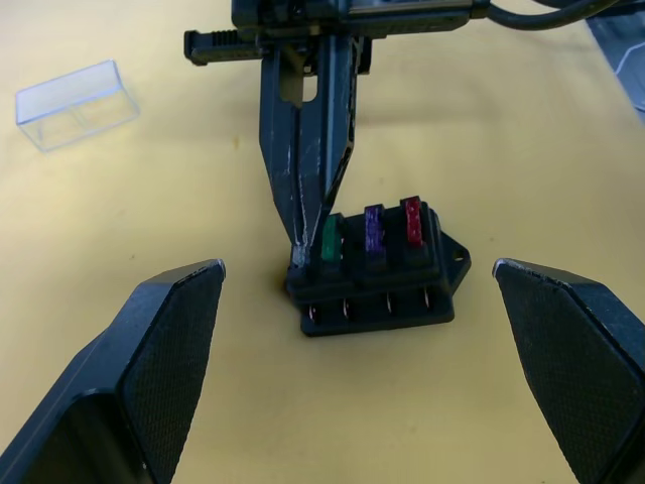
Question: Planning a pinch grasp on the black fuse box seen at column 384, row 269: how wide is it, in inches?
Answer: ~1.9 in

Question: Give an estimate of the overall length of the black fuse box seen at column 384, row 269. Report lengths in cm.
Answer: ~7.9 cm

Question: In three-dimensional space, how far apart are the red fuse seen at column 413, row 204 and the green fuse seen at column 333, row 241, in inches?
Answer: ~1.3 in

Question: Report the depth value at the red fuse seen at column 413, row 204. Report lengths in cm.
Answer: ~14.8 cm

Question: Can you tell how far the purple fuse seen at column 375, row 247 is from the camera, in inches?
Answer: ~5.7 in

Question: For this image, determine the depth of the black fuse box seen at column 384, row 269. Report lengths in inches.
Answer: ~5.7 in

